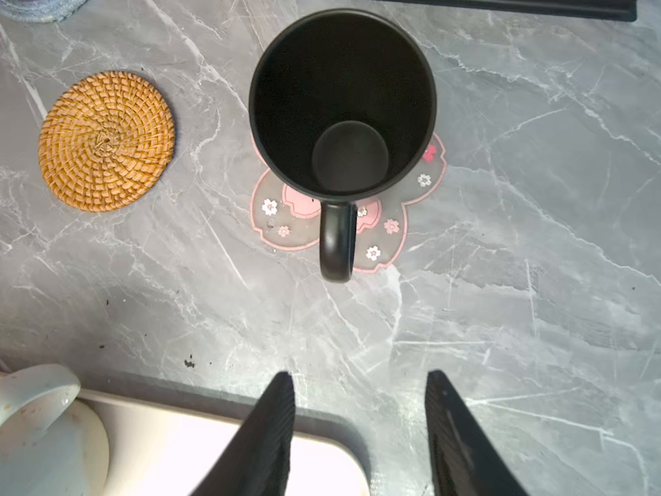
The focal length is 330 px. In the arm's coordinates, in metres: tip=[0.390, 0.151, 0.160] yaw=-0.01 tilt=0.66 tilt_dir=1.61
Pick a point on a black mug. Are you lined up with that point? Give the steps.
Black mug: pixel (342, 91)
Spot straight below the gripper: (363, 316)
Offset right in the image ≈ -0.012 m
Offset up in the image ≈ 0.139 m
Image right, in the arm's axes = (cos(yaw), sin(yaw)) = (cos(-0.01), sin(-0.01)) = (1.000, -0.010)
Image up, in the arm's axes = (-sin(yaw), cos(yaw)) = (0.010, 1.000)
Move = offset right * image right + offset up * image up = -0.012 * (1.000, -0.010) + 0.139 * (0.010, 1.000) = (-0.011, 0.139) m
Goal = tip + move = (0.390, 0.151) + (-0.011, 0.139) = (0.379, 0.290) m
Distance to move = sqrt((-0.011)^2 + 0.139^2) = 0.139 m
Lined up (within 0.02 m)? 0.139 >= 0.02, so no
